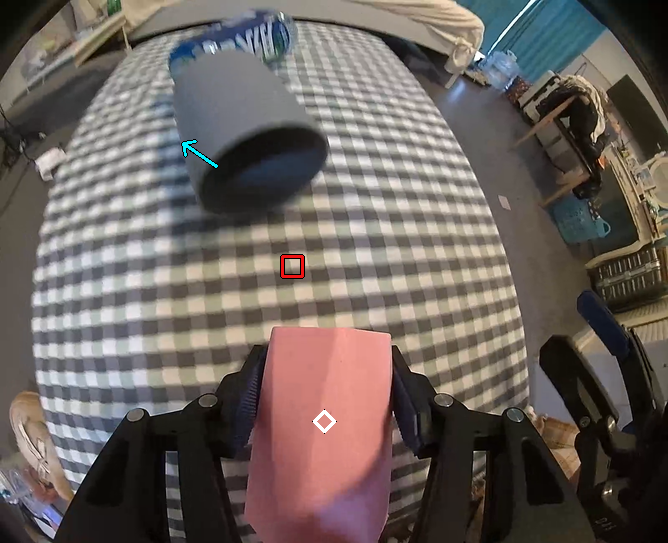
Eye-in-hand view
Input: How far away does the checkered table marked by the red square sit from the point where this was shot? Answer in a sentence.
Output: The camera depth at the checkered table marked by the red square is 145 millimetres.
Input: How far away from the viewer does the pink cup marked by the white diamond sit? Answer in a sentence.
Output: The pink cup marked by the white diamond lies at roughly 80 millimetres from the camera.
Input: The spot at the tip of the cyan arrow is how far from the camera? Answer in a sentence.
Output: The spot at the tip of the cyan arrow appears at a camera distance of 102 millimetres.
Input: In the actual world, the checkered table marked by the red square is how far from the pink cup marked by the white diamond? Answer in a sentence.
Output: In the real scene, the checkered table marked by the red square and the pink cup marked by the white diamond are separated by 89 millimetres, point to point.
